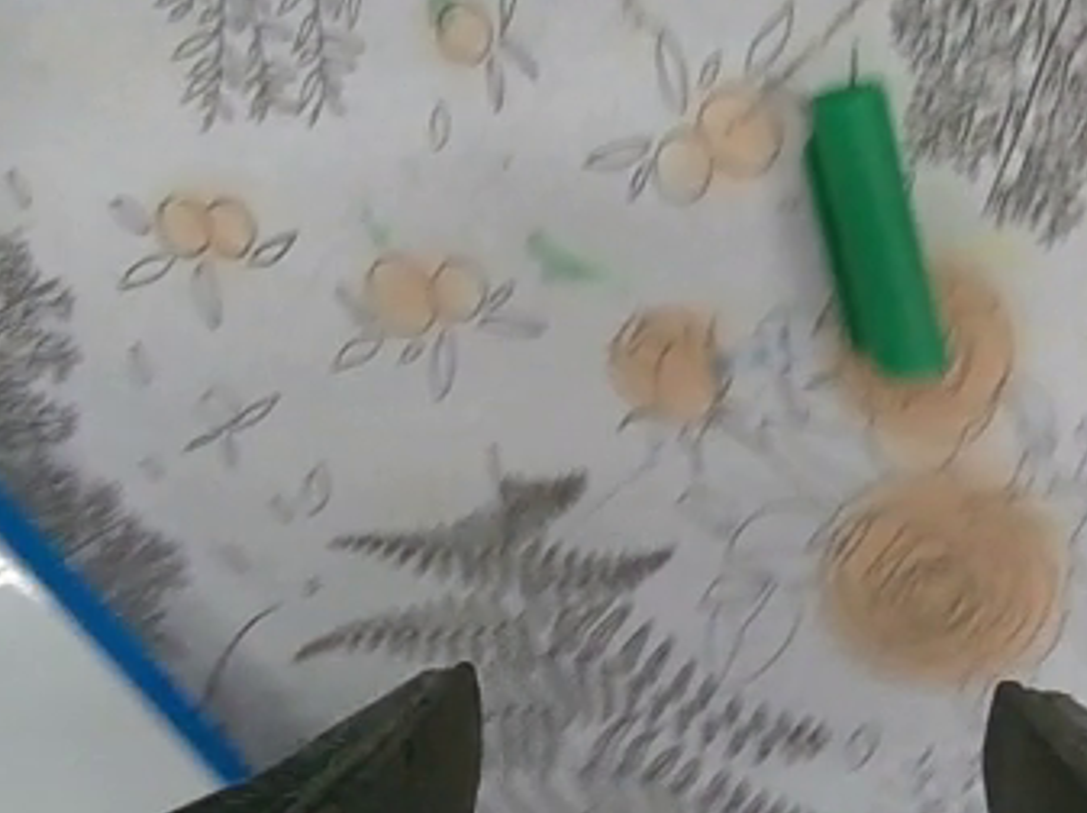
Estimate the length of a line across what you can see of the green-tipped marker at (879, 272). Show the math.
Real span ≈ 4.2 cm
Endpoints: (836, 88), (904, 377)
Span in the image = √((904 - 836)² + (377 - 88)²) = 297 px
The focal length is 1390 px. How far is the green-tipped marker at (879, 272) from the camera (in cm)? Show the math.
Distance from the camera = focal length · real span / span in the image = 1390 · 4.2 / 297 = 19.7 cm
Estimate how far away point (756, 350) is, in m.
0.216
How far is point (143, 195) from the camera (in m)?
0.219
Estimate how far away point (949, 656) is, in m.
0.237
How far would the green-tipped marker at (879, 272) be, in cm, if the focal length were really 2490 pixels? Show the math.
Distance from the camera = focal length · real span / span in the image = 2490 · 4.2 / 297 = 35.2 cm
